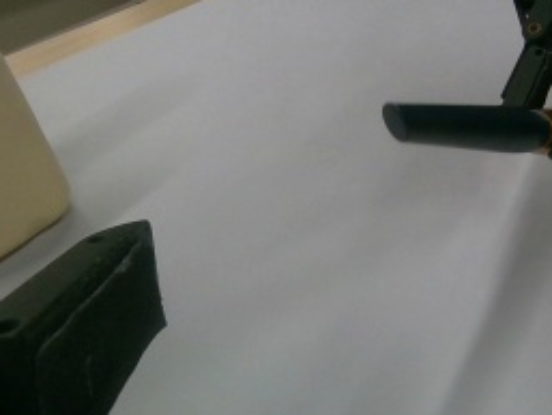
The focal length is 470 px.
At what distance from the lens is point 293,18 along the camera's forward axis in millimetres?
461

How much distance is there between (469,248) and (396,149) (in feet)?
0.296

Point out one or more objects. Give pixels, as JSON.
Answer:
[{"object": "brush", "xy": [465, 127]}]

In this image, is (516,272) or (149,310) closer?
(149,310)

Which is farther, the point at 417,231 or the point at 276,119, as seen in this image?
the point at 276,119

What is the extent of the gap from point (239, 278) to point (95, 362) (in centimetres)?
16.1

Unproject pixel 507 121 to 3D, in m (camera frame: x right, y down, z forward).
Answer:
(0.078, -0.029, 0.149)

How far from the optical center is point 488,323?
0.202 meters

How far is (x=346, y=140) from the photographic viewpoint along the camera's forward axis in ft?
1.016

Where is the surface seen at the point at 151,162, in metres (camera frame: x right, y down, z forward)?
(-0.079, -0.029, 0.309)

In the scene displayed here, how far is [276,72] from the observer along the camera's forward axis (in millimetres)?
384

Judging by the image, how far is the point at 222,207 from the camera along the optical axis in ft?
0.895

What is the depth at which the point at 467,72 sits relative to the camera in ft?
1.193

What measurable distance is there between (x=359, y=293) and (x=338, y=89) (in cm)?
19.1

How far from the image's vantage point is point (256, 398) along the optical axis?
0.190 metres

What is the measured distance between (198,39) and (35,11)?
4.303ft

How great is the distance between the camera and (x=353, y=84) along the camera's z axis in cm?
36.1
